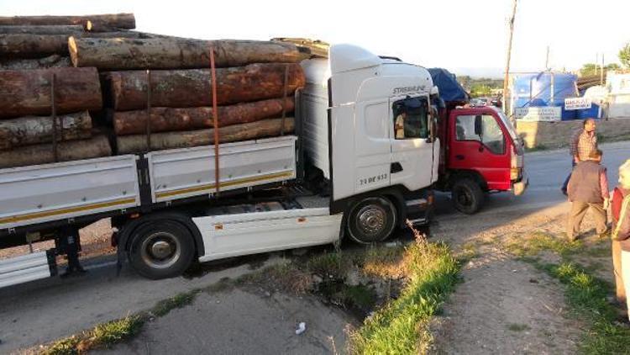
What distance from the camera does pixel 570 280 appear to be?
5.54 metres

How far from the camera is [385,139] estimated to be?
7543mm

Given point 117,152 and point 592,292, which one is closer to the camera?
point 592,292

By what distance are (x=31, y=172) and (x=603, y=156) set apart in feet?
50.8

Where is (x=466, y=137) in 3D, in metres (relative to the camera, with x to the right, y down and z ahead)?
(2.73, -0.72, 9.07)

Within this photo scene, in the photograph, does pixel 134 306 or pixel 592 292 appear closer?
pixel 592 292

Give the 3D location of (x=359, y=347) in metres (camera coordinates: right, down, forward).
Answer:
(0.42, 1.62, 4.79)

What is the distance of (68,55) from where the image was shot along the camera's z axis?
656 cm

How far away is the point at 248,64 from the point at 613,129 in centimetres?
2036

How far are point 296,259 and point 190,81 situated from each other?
118 inches

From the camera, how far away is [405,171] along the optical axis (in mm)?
7863

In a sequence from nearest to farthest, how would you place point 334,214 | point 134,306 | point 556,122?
point 134,306
point 334,214
point 556,122

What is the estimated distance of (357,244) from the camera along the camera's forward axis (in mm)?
8195

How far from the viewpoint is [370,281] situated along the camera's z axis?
23.0ft

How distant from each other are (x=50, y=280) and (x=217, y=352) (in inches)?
131

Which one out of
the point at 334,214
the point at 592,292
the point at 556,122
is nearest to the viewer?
the point at 592,292

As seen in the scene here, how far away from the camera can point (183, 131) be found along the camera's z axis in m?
6.68

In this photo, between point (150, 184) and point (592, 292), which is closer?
point (592, 292)

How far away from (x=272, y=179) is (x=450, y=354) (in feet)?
12.6

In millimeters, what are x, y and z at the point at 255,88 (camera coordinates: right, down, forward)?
(-823, -1231, 6996)

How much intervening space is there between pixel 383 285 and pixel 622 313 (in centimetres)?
288

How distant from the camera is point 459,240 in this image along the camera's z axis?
770 centimetres

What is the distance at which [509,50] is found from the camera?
24469 mm
